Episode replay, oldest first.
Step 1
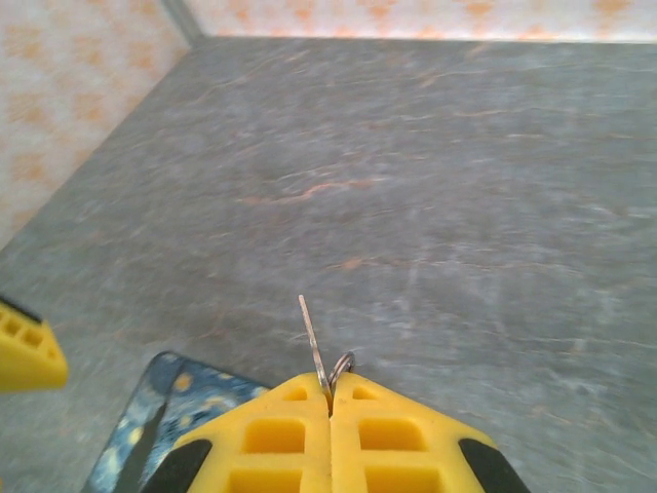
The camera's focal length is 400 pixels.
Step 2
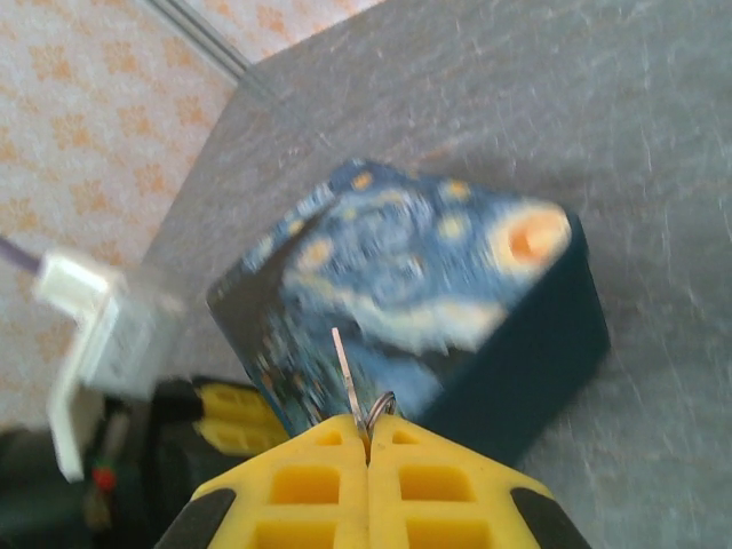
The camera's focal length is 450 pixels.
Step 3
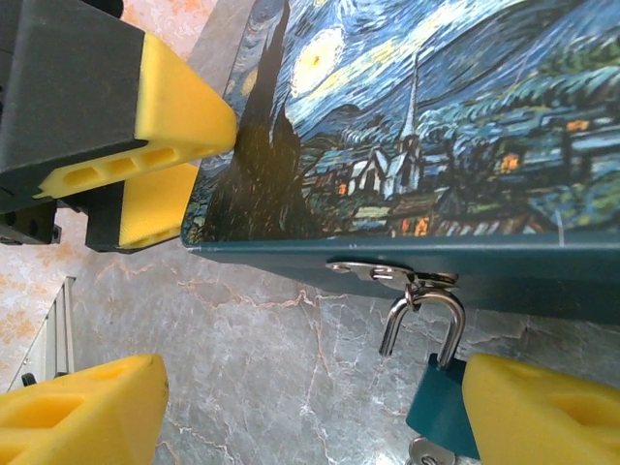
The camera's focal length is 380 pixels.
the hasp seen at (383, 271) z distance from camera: 8.4 cm.
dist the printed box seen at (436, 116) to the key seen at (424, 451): 11.1 cm.
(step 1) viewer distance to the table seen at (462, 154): 41.4 cm.
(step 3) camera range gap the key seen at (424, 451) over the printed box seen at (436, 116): 5.2 cm.
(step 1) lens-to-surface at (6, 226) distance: 64.9 cm.
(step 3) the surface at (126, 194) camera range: 19.3 cm.
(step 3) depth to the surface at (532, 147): 5.8 cm.
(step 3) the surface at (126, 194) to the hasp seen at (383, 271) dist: 15.9 cm.
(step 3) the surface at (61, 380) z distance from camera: 7.7 cm.
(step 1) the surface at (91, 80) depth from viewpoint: 69.6 cm.
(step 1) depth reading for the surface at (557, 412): 26.9 cm.
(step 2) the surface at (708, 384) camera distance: 17.9 cm.
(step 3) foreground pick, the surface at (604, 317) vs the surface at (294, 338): The surface at (604, 317).
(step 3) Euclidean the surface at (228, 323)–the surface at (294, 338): 6.2 cm.
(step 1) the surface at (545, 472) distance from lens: 25.4 cm.
